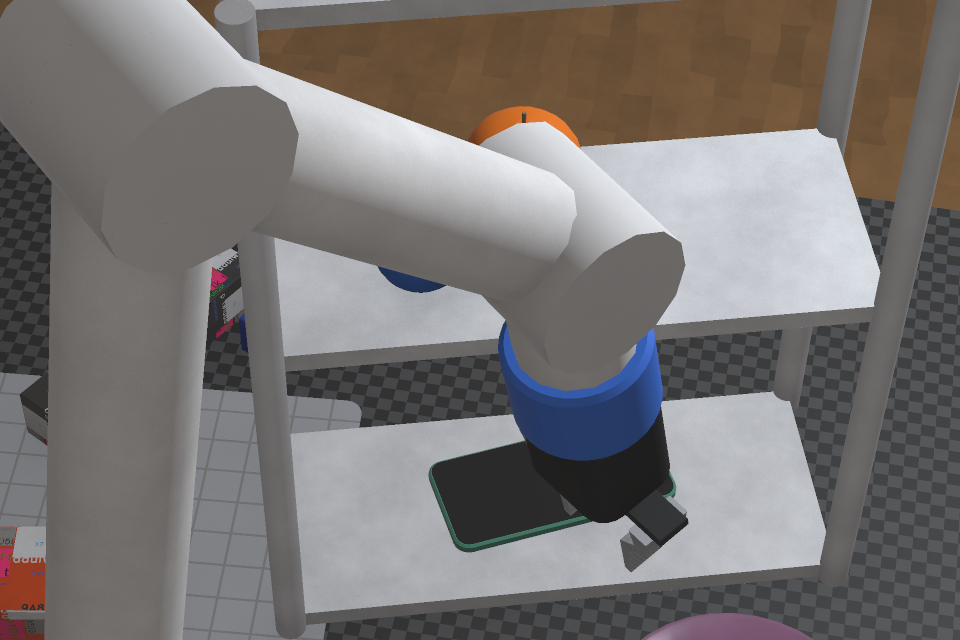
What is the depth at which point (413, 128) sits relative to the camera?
0.87 m

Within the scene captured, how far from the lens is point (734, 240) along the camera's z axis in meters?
1.36

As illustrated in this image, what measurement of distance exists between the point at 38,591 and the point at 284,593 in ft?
0.63

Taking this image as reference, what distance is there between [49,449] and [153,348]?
86 millimetres

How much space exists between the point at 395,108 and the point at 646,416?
71.06 inches

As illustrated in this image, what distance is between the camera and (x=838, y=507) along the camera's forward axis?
4.801 ft

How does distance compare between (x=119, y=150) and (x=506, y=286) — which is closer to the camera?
(x=119, y=150)

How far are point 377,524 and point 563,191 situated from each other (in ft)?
2.07

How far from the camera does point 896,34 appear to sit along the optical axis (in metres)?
2.93

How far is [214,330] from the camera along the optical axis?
1.66m

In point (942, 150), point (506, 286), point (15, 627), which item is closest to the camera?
point (506, 286)

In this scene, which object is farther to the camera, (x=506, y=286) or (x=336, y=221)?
(x=506, y=286)

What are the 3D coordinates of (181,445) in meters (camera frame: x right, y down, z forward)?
(-0.114, 0.048, 0.860)

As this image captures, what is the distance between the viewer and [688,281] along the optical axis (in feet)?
4.39

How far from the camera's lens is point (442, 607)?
4.931 ft

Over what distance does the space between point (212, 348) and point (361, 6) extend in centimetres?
59.5

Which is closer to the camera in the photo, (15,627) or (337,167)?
(337,167)

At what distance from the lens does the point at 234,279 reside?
164.8 centimetres

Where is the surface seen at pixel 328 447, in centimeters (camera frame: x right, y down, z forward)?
(-10.6, 9.0, 158.3)

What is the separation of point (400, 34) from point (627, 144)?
153.5 centimetres

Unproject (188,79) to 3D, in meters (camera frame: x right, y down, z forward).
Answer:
(-0.094, -0.078, 0.729)

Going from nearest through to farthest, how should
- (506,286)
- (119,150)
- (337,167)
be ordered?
1. (119,150)
2. (337,167)
3. (506,286)

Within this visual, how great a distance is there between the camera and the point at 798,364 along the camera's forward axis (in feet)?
5.20
